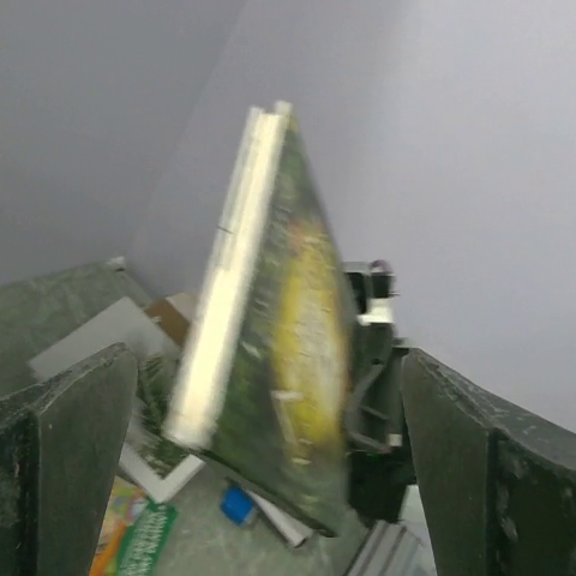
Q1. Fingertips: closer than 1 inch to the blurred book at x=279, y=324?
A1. nope

